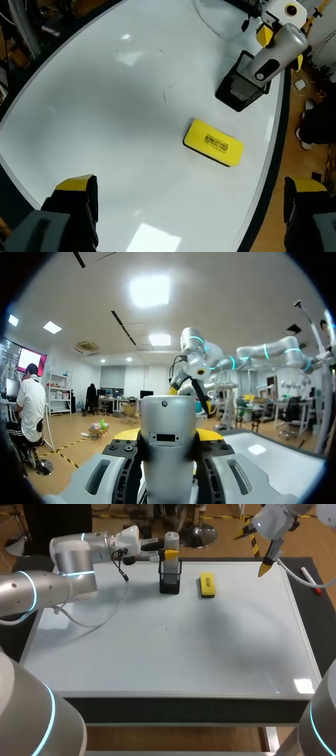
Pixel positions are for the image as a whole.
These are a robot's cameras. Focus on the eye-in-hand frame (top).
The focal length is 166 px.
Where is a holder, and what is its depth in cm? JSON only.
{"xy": [241, 84], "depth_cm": 29.6}
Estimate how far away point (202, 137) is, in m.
0.29
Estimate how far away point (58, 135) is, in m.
0.24
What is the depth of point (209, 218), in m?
0.25
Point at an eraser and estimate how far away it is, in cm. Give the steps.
Position in the image: (212, 142)
Endpoints: (207, 157), (221, 131)
Size in the image = sqrt((221 - 207)^2 + (157 - 131)^2) = 30 px
Real size ≈ 5.4 cm
Depth = focal length * real size / size in the image = 166 * 5.4 / 30 = 29.9 cm
